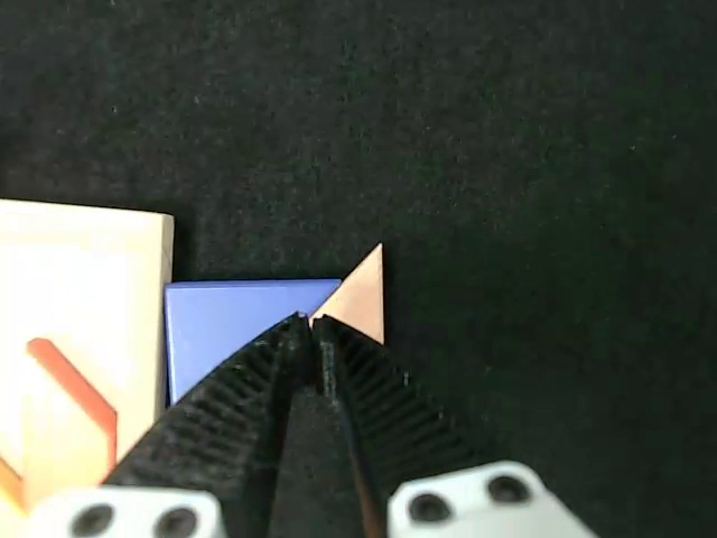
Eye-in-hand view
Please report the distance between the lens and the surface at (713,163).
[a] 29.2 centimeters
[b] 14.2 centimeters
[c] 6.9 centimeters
b
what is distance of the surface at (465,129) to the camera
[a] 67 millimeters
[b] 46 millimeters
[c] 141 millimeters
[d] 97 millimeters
c
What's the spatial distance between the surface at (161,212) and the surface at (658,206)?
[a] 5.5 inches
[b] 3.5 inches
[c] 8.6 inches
a
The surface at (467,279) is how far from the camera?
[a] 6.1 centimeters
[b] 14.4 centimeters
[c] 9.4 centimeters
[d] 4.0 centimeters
b
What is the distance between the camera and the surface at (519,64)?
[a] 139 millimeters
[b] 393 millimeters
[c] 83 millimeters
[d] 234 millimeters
a
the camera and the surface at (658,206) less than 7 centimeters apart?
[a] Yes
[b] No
b
